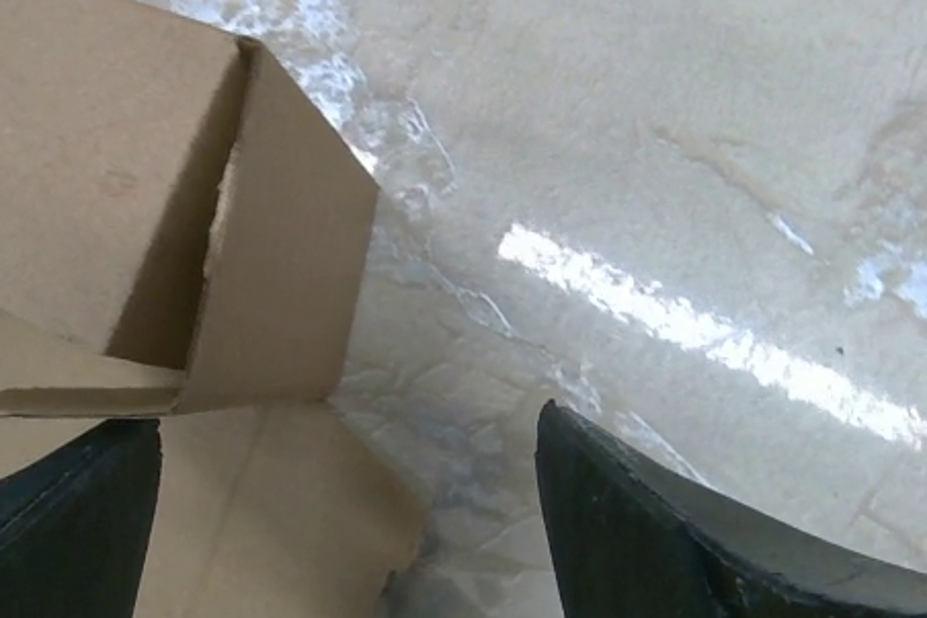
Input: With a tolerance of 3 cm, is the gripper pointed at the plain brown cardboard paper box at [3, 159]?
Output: no
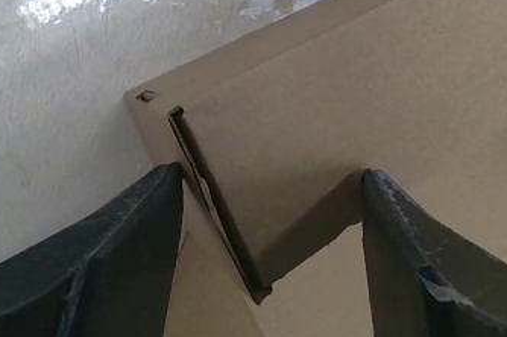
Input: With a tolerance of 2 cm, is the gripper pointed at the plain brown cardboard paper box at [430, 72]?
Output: no
